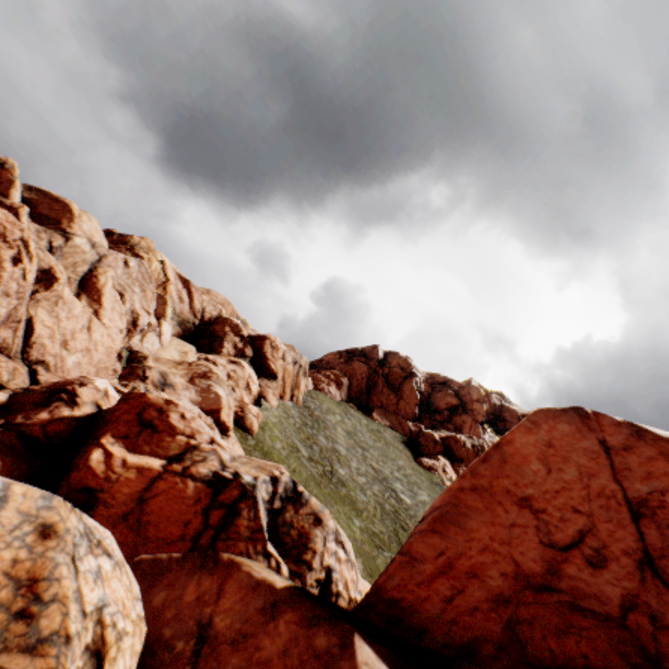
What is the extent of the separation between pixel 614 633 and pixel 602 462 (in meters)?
6.06

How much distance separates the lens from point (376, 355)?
241 feet

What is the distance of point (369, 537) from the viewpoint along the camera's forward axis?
3610 centimetres

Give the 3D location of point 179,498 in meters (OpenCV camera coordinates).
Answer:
(-4.86, 5.30, 16.12)

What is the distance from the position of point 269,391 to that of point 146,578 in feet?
112

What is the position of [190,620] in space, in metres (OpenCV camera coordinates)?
(-3.42, 6.97, 12.15)

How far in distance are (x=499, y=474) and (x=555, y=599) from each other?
456cm

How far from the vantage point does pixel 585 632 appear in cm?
1425

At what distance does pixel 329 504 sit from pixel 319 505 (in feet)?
63.3

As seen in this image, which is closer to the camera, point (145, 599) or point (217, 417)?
point (145, 599)

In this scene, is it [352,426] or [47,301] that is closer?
[47,301]

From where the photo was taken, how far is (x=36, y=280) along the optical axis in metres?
22.4

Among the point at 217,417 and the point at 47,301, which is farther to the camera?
the point at 217,417

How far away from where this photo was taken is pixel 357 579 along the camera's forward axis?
18.9m

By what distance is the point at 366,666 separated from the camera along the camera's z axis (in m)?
10.0

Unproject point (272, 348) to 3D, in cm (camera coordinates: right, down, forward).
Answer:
(-592, 149, 4964)

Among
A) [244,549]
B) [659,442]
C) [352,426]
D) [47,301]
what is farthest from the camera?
[352,426]

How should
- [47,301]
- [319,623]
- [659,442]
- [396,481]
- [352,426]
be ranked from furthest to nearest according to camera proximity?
[352,426] > [396,481] > [47,301] > [659,442] > [319,623]

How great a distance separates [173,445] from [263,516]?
4.10 metres

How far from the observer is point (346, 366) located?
231 feet

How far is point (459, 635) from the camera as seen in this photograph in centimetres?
1515

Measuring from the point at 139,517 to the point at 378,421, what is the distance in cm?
5119

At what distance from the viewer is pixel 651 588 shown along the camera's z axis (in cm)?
1488
